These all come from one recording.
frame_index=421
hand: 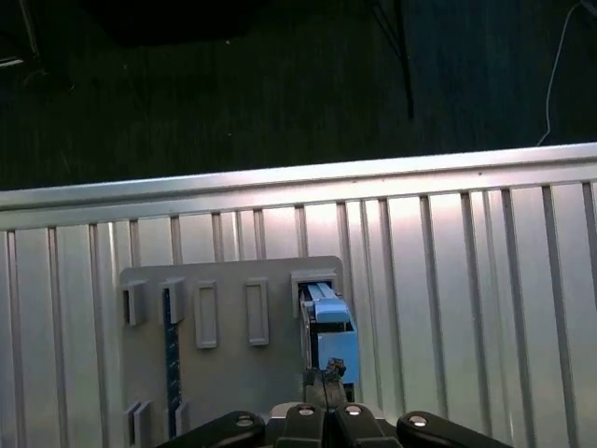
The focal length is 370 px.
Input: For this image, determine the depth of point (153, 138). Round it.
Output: 46in
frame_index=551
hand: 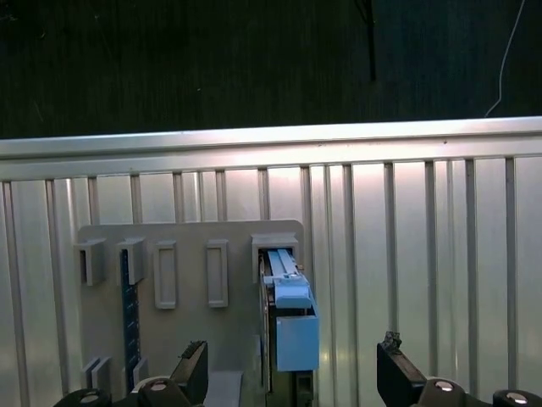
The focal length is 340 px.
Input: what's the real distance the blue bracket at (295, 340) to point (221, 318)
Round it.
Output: 6in
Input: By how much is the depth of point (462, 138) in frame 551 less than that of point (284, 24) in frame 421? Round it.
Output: 34in
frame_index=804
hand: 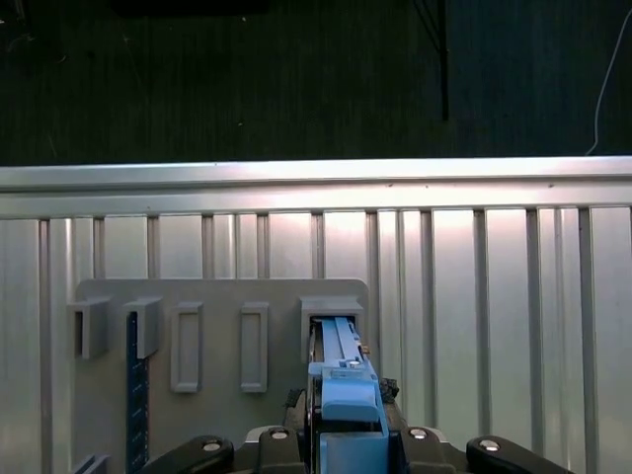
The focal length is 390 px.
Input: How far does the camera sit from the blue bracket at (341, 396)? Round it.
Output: 5in
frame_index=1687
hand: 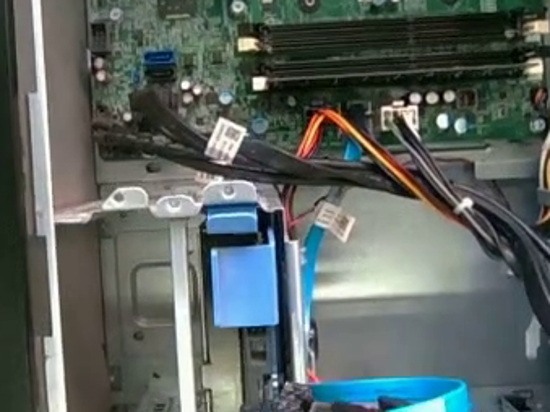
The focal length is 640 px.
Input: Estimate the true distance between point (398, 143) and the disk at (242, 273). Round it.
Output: 6in
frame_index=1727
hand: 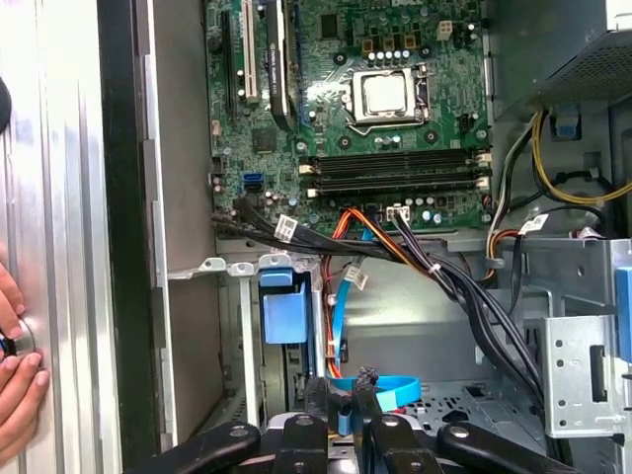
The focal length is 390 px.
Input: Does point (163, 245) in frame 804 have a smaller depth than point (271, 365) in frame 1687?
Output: nope
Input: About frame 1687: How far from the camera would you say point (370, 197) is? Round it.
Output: 14in
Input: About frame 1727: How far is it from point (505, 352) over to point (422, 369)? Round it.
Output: 5in
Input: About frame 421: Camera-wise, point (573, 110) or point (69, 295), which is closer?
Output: point (69, 295)
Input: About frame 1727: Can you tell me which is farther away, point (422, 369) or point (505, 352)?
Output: point (422, 369)
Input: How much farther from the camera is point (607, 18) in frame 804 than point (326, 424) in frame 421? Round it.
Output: 41in
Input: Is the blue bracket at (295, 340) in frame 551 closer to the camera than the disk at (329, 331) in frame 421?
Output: yep
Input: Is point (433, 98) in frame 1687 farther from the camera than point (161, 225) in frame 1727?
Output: yep
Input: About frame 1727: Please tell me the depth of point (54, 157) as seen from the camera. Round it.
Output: 15in
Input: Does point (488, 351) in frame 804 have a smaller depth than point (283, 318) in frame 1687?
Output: nope
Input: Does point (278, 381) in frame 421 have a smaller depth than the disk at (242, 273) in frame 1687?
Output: nope
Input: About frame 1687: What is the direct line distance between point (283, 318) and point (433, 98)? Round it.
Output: 7in
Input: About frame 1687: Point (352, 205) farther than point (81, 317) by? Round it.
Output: 2in
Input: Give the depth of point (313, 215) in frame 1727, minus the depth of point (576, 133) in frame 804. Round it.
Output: -31in
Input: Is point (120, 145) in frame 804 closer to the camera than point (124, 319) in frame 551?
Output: nope
